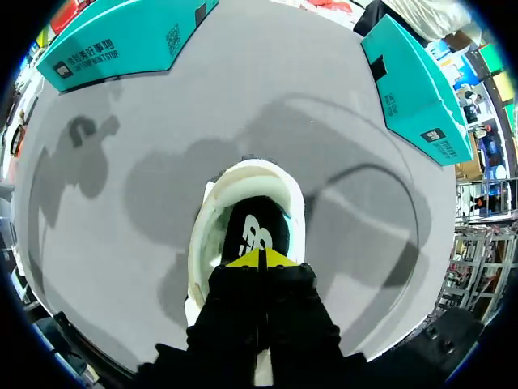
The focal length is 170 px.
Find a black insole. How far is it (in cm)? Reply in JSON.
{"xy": [257, 226], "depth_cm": 12.3}
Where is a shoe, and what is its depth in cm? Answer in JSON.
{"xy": [223, 231], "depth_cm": 11.7}
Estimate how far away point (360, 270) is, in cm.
22.0
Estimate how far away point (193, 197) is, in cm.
18.4
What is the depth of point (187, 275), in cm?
17.2
